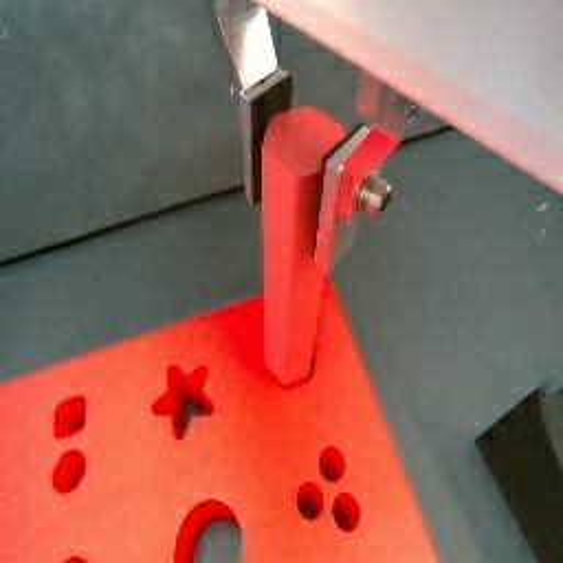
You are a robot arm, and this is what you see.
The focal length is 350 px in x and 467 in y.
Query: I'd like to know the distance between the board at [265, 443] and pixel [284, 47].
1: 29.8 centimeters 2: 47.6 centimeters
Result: 1
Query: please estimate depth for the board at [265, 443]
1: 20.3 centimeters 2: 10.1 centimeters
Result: 1
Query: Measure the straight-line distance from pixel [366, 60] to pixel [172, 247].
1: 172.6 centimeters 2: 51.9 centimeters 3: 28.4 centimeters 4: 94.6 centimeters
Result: 3
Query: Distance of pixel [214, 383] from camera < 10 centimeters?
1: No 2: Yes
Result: 1
